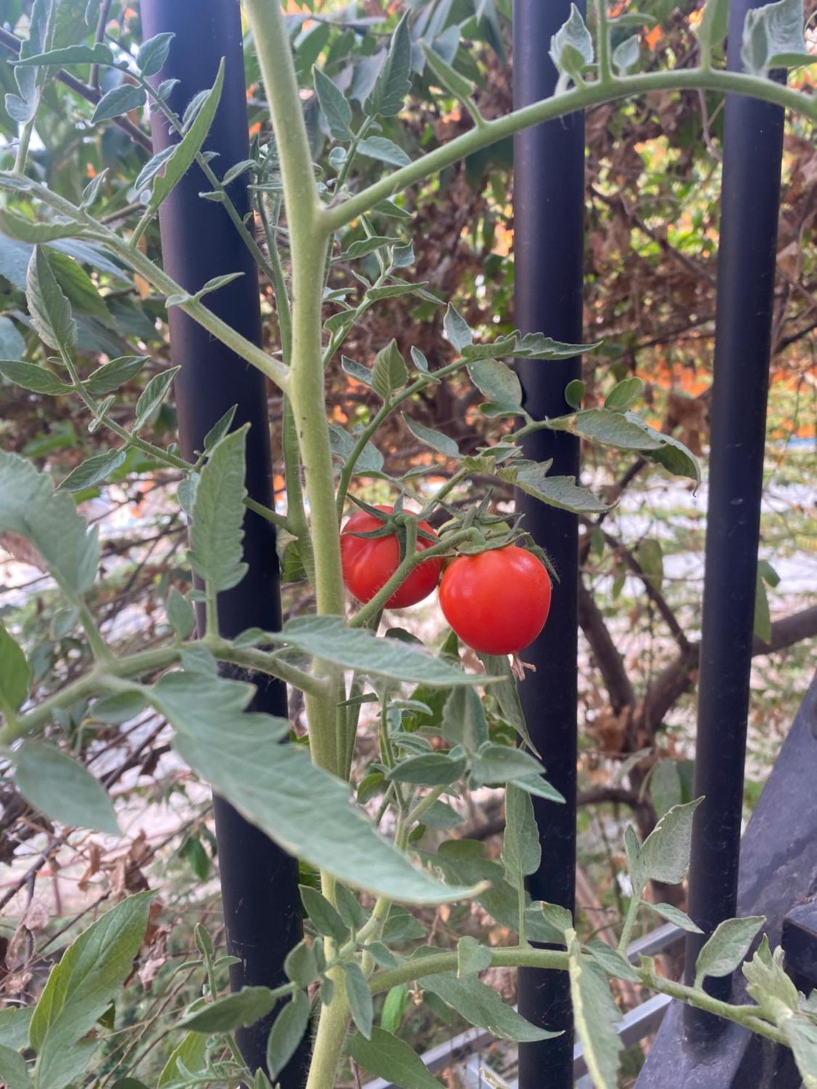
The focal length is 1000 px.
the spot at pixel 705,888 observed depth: 49.5 cm
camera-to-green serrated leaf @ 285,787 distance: 20.8 cm
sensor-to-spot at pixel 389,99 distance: 33.9 cm
